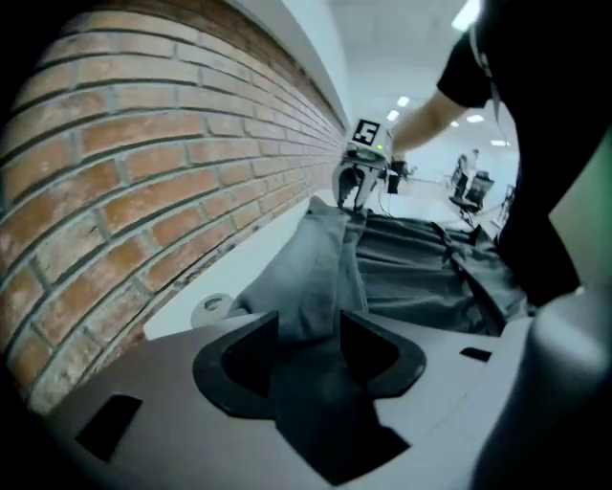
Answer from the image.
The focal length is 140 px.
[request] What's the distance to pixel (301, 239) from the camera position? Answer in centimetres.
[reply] 26 cm
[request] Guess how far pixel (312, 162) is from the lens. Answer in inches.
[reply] 32 in
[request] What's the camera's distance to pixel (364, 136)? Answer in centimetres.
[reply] 24 cm
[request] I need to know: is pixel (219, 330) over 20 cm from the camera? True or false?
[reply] False
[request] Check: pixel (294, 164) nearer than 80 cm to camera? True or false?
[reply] True
